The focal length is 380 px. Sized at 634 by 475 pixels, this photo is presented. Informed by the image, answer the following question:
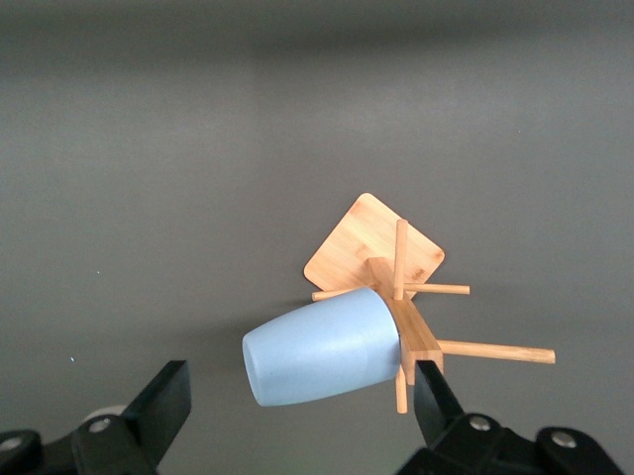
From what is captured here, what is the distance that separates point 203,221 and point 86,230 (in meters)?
0.189

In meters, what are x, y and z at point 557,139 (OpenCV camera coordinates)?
(0.348, -0.147, 0.556)

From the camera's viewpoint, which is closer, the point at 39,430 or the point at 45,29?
the point at 45,29

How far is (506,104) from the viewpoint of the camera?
0.553 m

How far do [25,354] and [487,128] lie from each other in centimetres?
81.7

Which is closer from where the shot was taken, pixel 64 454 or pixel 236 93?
pixel 64 454

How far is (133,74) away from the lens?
566 millimetres

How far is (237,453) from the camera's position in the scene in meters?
0.638

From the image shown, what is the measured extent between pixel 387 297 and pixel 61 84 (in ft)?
1.882

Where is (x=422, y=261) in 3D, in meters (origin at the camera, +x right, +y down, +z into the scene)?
(0.153, 0.034, 0.572)

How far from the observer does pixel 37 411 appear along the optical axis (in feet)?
2.099

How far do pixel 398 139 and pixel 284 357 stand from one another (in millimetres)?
402

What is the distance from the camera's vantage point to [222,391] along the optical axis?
0.625m

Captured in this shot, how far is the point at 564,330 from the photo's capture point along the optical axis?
1.942ft

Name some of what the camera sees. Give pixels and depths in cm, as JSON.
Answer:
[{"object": "rack", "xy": [370, 252], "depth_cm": 57.6}]

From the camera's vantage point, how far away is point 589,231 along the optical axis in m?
0.571

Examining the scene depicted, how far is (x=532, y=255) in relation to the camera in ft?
1.899

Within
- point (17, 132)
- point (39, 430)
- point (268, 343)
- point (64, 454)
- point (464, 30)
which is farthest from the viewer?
point (39, 430)
